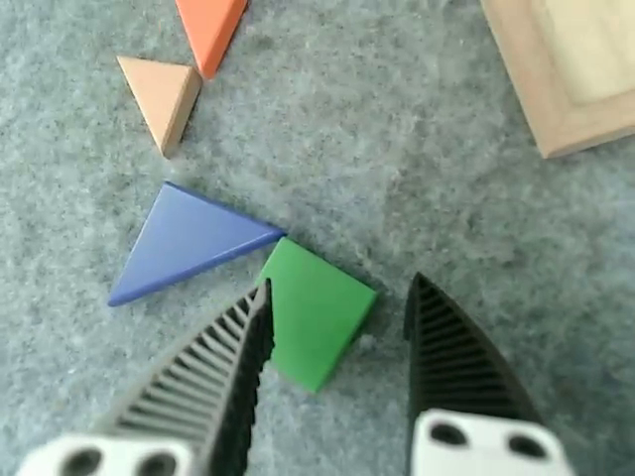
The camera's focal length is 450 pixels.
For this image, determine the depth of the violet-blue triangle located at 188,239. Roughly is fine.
I'd estimate 15 centimetres.
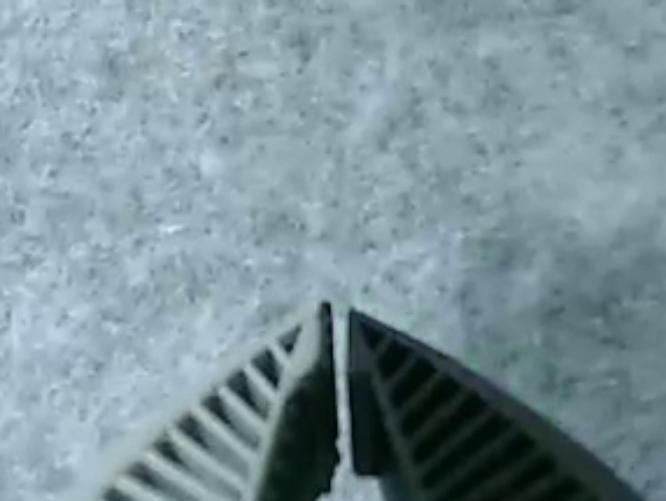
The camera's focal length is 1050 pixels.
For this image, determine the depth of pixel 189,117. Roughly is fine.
I'd estimate 17 centimetres.
